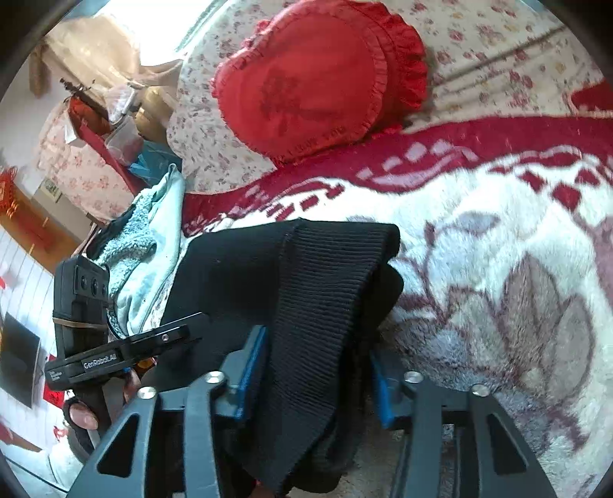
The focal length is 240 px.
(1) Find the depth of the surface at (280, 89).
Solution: 304mm
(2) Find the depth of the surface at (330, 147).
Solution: 375mm
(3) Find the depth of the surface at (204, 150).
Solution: 673mm
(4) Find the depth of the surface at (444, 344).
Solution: 99mm
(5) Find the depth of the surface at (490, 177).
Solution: 123mm
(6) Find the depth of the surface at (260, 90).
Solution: 317mm
